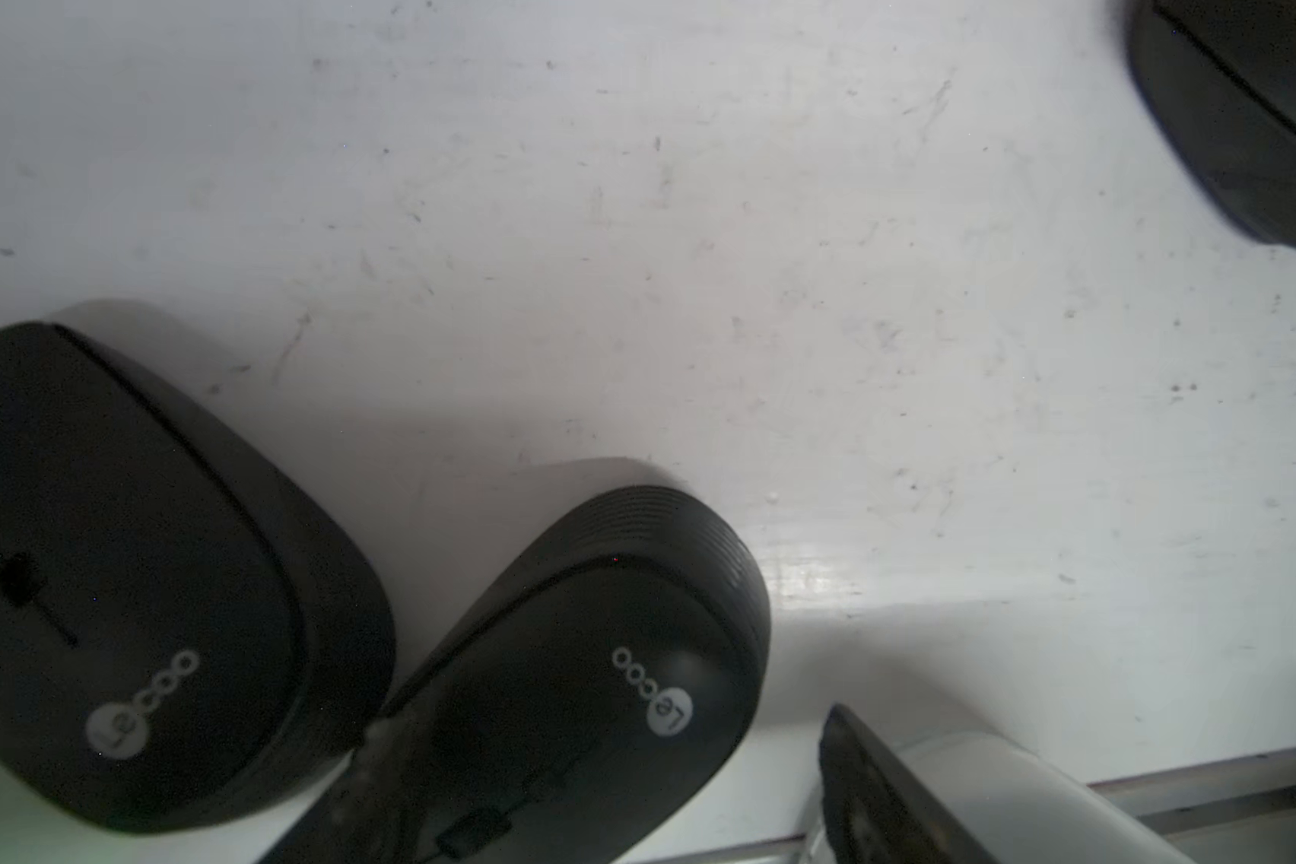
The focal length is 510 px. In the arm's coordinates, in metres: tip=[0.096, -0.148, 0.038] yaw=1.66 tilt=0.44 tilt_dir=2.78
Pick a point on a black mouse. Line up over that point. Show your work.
Black mouse: at (144, 615)
Where the gripper would land: (620, 729)
Offset right in the image ≈ -0.076 m
Offset up in the image ≈ 0.026 m
Image right, in the arm's axes = (cos(yaw), sin(yaw)) = (cos(1.66), sin(1.66)) = (-0.089, 0.996)
Image up, in the arm's axes = (-sin(yaw), cos(yaw)) = (-0.996, -0.089)
Move = offset right × image right + offset up × image up = -0.076 × (-0.089, 0.996) + 0.026 × (-0.996, -0.089) = (-0.019, -0.078) m
Goal = tip + move = (0.096, -0.148) + (-0.019, -0.078) = (0.077, -0.226) m
Distance to move = √((-0.019)² + (-0.078)²) = 0.080 m
Lined up before moving (within 0.02 m)? 0.080 ≥ 0.02, so no
